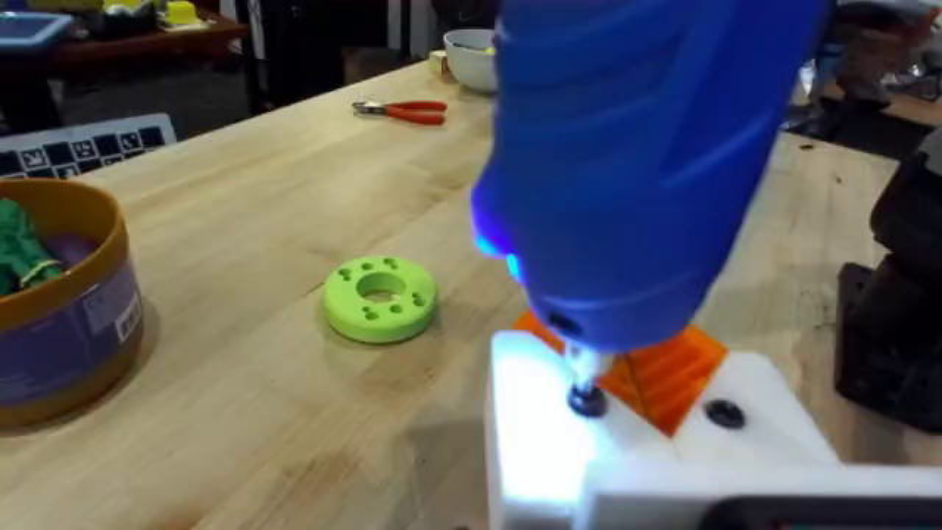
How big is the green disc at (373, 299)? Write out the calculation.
Real size ≈ 8.5 cm
Edge pixels: (323, 299), (436, 299)
Size in pixels = 436 − 323 = 113 px
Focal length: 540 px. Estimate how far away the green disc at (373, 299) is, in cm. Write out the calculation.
Distance = focal length × real size / size in pixels = 540 × 8.5 / 113 = 40.6 cm
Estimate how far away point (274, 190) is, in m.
0.567
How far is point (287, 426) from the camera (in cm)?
33.4
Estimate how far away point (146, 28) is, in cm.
136.6
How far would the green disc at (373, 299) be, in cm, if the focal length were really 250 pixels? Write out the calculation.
Distance = focal length × real size / size in pixels = 250 × 8.5 / 113 = 18.8 cm
